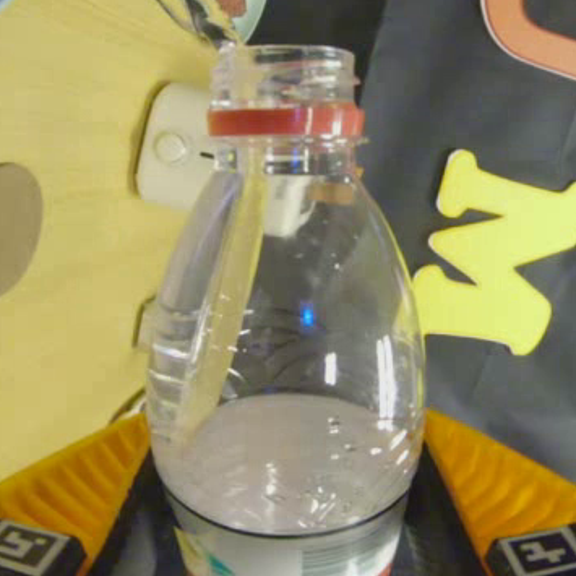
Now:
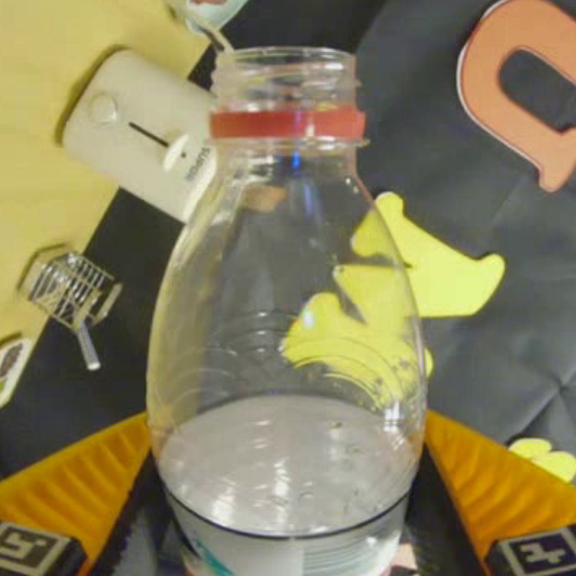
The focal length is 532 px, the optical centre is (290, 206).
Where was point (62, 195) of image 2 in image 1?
[155, 243]
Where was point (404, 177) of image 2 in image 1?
[467, 132]
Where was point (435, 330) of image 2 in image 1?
[542, 271]
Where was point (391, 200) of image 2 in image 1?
[463, 156]
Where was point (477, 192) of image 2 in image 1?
[542, 125]
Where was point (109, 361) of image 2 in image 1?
hidden
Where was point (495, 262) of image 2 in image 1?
out of view
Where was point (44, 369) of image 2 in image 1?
hidden
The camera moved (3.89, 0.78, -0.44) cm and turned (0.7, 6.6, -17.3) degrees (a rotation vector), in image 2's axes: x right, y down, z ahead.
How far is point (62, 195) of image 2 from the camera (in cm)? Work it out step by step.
Match in image 1: (155, 243)
Lens distortion: too large to triangulate
Estimated depth ≈ 62.7 cm
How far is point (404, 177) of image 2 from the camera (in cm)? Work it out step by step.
Match in image 1: (467, 132)
Lens distortion: too large to triangulate
Estimated depth ≈ 83.0 cm
